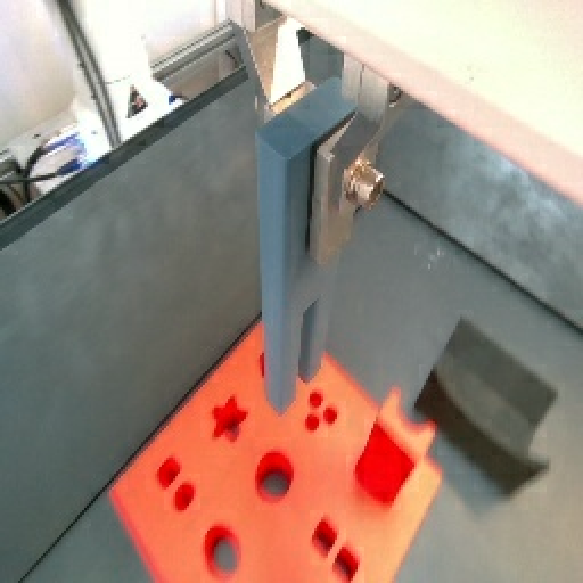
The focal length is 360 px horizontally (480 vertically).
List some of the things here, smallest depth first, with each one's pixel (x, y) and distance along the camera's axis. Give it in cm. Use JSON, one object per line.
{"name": "red board with holes", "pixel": [338, 488], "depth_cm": 34.4}
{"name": "dark gray curved block", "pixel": [481, 397], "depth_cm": 43.4}

